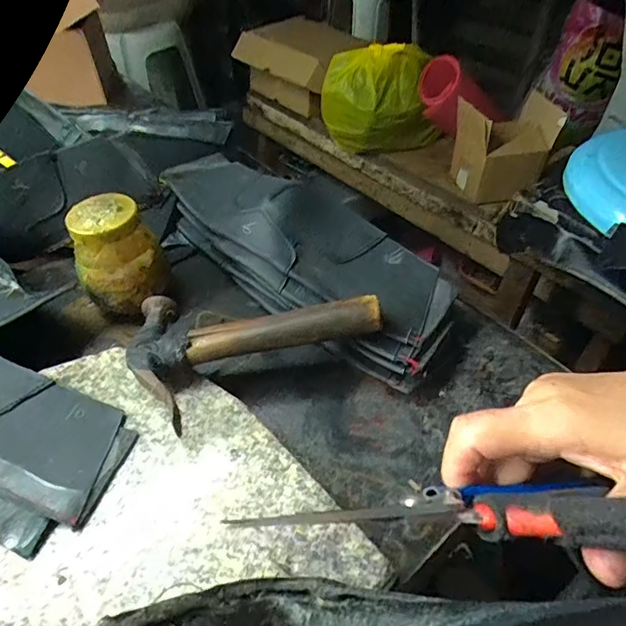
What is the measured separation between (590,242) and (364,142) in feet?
2.002

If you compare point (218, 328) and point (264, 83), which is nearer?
point (218, 328)

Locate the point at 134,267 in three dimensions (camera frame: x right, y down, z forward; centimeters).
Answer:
(-14.6, -3.7, 40.2)

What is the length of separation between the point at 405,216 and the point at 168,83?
1137 mm

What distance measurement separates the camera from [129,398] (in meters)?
0.354

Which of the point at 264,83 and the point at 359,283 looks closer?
the point at 359,283

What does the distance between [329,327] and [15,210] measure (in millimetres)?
337

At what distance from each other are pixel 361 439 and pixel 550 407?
154mm

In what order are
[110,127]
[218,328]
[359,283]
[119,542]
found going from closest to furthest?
[119,542] < [218,328] < [359,283] < [110,127]

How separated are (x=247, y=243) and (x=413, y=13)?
2.152 metres

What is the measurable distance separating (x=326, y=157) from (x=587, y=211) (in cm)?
76.9

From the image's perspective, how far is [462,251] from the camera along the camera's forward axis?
1060 mm

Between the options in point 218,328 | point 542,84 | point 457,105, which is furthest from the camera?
point 542,84

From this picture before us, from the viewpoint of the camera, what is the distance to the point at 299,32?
1341 millimetres

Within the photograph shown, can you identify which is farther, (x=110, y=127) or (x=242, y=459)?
(x=110, y=127)

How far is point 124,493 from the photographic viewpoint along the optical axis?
303 mm

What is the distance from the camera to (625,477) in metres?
0.193

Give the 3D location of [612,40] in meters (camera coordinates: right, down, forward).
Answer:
(0.967, -0.880, 1.585)

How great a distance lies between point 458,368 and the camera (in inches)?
15.02

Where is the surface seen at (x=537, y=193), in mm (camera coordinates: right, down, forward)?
(322, -172, 705)

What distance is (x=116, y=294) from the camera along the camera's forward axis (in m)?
0.406

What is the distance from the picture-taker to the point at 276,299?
0.413 meters

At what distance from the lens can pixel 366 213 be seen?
1325 millimetres
